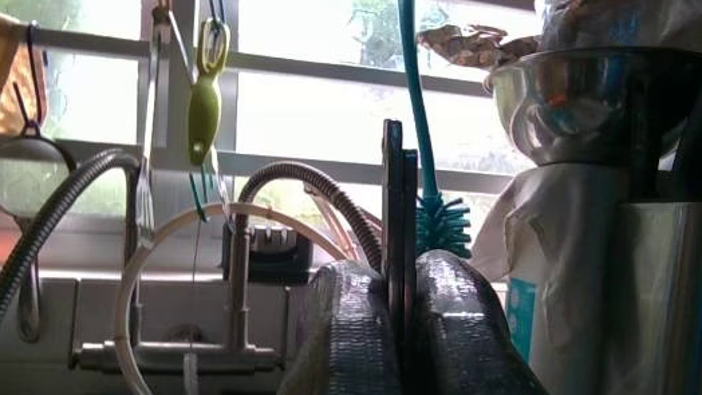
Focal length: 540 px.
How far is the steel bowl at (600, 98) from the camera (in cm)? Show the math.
Real size ≈ 9.4 cm
Edge pixels: (600, 48), (600, 162)
Size in the image = 162 - 48 = 114 px
Depth = focal length * real size / size in the image = 540 * 9.4 / 114 = 44.5 cm
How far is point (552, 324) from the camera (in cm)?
45.3
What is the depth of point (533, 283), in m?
0.48
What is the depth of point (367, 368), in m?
0.07
